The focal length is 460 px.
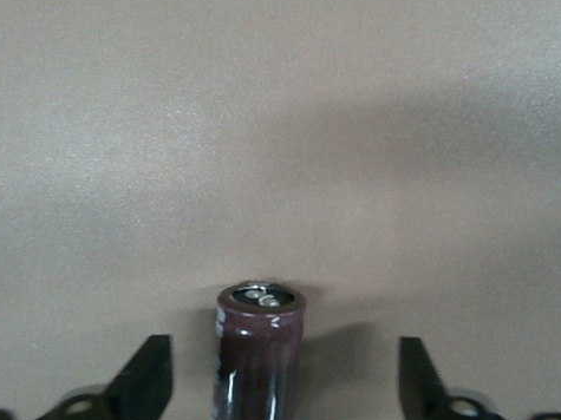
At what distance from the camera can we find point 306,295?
172 millimetres

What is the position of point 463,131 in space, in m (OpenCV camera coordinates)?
(0.065, -0.028, 0.156)

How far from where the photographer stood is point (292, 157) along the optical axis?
16.4cm

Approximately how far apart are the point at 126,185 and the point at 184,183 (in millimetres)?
22

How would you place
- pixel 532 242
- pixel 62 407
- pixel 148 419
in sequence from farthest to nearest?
1. pixel 532 242
2. pixel 148 419
3. pixel 62 407

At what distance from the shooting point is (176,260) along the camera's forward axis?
0.575 feet

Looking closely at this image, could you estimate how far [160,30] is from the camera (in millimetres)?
163

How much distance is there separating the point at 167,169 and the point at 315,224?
5.8cm

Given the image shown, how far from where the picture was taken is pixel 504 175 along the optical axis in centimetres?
15.7

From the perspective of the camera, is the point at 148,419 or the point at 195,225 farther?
the point at 195,225

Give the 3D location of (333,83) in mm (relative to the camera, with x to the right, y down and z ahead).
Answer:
(19, -45, 159)

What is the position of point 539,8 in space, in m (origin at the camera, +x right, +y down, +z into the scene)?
(0.088, -0.069, 0.147)

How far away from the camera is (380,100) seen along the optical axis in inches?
6.22

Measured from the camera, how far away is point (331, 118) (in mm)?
161

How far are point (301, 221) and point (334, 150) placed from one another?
0.093 ft

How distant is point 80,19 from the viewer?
0.17m

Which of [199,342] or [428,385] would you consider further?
[199,342]

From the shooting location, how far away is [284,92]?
0.529 feet

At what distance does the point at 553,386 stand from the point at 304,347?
95 millimetres

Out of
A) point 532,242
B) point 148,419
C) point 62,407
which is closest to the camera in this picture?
point 62,407

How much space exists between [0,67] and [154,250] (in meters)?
0.09

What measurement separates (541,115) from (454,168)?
0.116 ft
